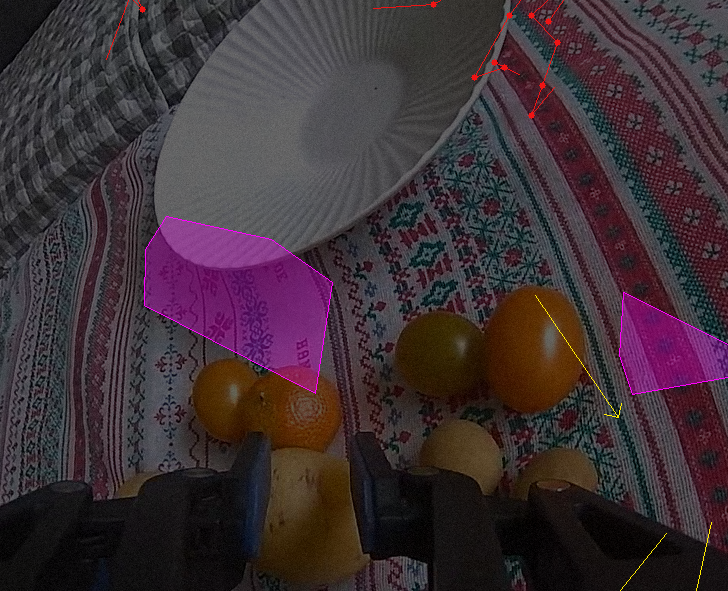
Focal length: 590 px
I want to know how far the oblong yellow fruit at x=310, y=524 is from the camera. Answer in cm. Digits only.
17.0
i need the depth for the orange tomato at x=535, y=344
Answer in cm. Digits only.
16.7
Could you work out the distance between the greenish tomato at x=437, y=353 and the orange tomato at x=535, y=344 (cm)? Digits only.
3.5
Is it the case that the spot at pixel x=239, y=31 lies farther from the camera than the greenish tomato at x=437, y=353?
yes
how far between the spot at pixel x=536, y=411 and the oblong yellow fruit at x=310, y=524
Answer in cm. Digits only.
7.6
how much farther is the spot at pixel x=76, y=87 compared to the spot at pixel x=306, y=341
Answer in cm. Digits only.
18.4
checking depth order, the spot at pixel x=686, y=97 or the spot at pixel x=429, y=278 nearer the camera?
spot at pixel x=686, y=97
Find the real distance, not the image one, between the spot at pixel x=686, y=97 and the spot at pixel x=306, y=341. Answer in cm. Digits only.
18.6
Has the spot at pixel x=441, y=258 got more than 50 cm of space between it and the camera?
no
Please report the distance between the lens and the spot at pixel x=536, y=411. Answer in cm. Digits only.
17.3
